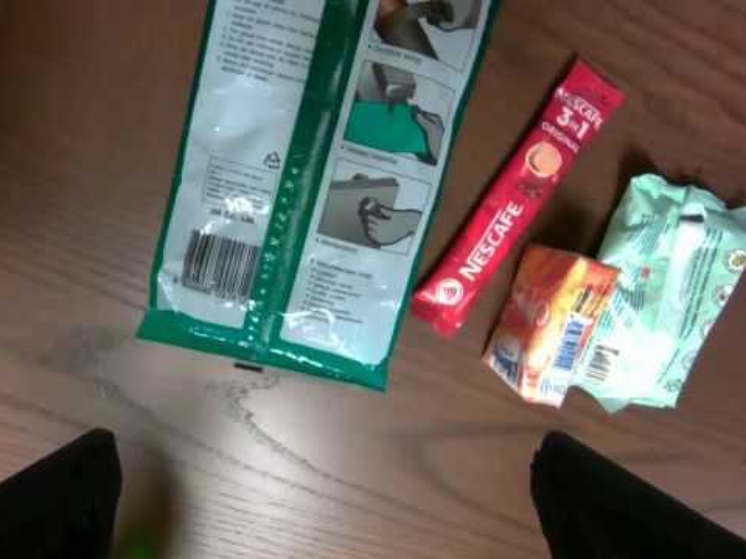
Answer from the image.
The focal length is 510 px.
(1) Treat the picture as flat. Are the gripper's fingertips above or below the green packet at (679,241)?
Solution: Below
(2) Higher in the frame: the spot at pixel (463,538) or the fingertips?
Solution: The fingertips
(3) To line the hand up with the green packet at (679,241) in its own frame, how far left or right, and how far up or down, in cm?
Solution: 18.8 centimetres to the right, then 2.5 centimetres down
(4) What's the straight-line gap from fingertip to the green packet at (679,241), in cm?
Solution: 25.8 centimetres
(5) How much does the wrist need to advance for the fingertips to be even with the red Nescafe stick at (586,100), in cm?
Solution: 20.1 centimetres
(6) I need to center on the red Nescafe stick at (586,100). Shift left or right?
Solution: Right
